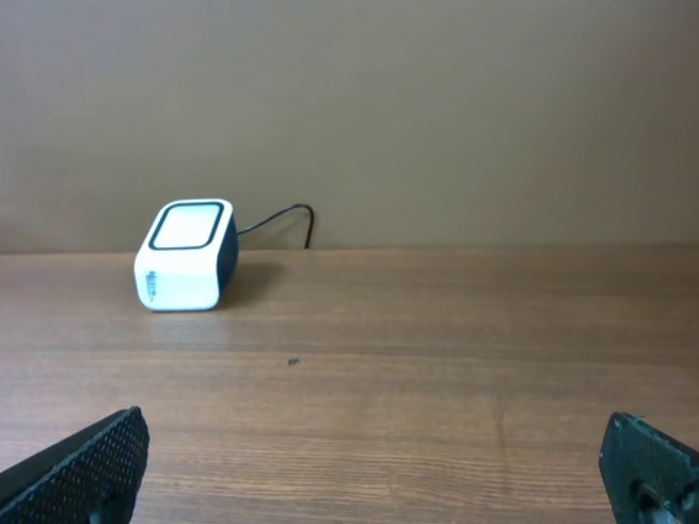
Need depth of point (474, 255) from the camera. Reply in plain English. It's roughly 23.3 inches from the lens.
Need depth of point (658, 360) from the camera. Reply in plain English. It's roughly 15.2 inches from the lens.
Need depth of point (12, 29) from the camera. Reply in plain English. It's roughly 22.6 inches from the lens.
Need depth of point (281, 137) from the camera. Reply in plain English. It's roughly 23.2 inches from the lens.
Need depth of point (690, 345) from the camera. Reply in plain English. It's roughly 15.7 inches from the lens.
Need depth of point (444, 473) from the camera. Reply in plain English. It's roughly 12.0 inches from the lens.
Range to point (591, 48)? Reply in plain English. Looks like 19.7 inches.
